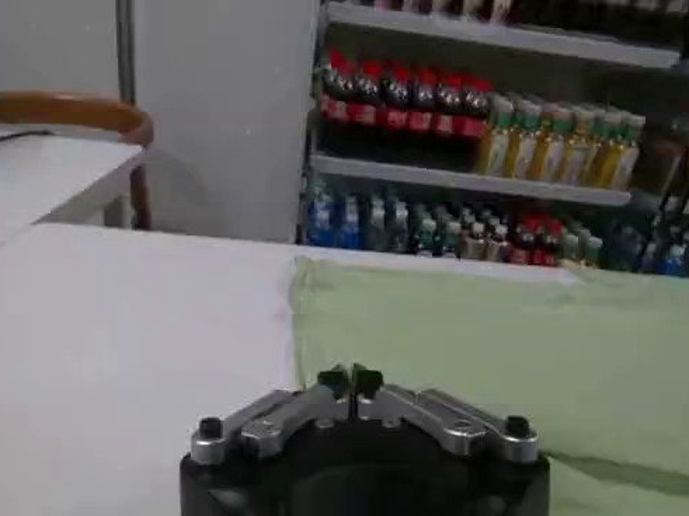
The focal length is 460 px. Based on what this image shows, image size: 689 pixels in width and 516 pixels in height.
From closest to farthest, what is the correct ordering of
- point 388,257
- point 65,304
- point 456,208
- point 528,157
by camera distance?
point 65,304, point 388,257, point 528,157, point 456,208

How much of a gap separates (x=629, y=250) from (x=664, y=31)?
0.570m

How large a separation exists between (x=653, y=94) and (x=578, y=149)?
0.261 metres

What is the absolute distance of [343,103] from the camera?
1164mm

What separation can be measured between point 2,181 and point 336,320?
1.650ft

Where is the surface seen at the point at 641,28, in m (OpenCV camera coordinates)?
(0.752, -0.581, 1.211)

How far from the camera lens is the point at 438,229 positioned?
138.3 centimetres

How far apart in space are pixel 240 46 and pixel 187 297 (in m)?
1.446

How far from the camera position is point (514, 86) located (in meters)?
1.537

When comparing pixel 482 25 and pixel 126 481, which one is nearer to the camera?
pixel 126 481

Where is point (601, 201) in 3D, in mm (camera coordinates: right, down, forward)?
(711, -157, 1318)

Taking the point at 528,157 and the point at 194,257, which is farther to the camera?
the point at 528,157

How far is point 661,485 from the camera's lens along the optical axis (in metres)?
0.282

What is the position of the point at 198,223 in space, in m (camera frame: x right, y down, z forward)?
(-0.599, -0.141, 1.871)

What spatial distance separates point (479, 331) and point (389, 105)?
900 mm

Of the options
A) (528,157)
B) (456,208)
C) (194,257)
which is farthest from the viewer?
(456,208)

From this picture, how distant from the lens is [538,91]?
155.2cm

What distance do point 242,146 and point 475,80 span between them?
2.911 ft

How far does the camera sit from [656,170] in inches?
49.98

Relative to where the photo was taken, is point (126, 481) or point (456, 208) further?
point (456, 208)

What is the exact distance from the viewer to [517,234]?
4.491 ft

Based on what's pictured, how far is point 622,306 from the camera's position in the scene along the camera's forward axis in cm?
49.7

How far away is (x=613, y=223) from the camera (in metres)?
1.411
